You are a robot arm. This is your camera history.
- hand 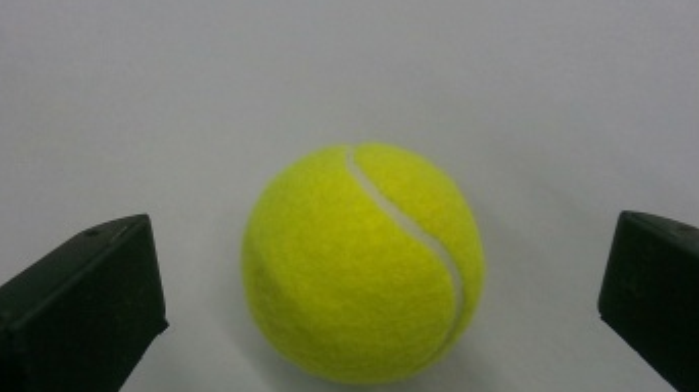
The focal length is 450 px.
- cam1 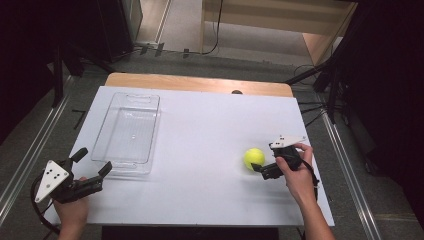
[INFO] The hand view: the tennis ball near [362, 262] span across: 61 millimetres.
